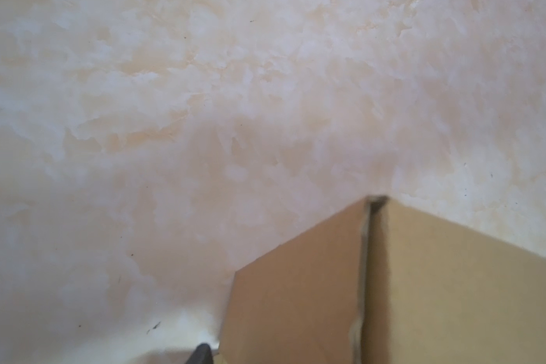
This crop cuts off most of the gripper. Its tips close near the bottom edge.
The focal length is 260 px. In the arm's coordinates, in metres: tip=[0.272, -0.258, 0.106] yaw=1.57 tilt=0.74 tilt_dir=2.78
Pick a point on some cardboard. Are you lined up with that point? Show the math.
Cardboard: pixel (350, 351)
Spot straight below the gripper: (232, 316)
Gap right in the image ≈ -0.002 m
Gap up in the image ≈ 0.016 m (as if seen from straight overhead; perspective puts the point's pixel below the landing spot)
Image right, in the arm's axes = (cos(yaw), sin(yaw)) = (cos(1.57), sin(1.57)) = (0.001, 1.000)
Image up, in the arm's axes = (-sin(yaw), cos(yaw)) = (-1.000, 0.001)
Move = gap right × image right + gap up × image up = -0.002 × (0.001, 1.000) + 0.016 × (-1.000, 0.001) = (-0.016, -0.002) m
New position = tip + move = (0.272, -0.258) + (-0.016, -0.002) = (0.256, -0.260) m
Distance to move = √((-0.016)² + (-0.002)²) = 0.016 m
Lined up (within 0.02 m)? 0.016 < 0.02, so yes
